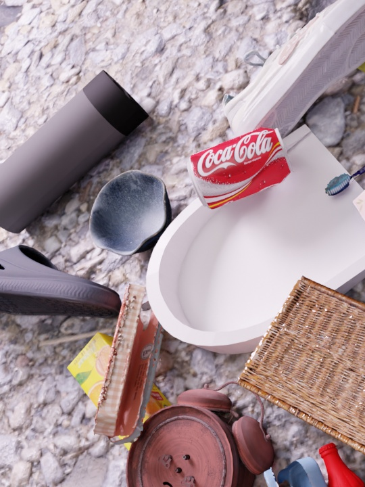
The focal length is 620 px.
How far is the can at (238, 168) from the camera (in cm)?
67.6
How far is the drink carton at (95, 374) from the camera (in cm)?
69.4
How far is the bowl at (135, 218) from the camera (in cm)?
75.5
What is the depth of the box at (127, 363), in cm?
66.3
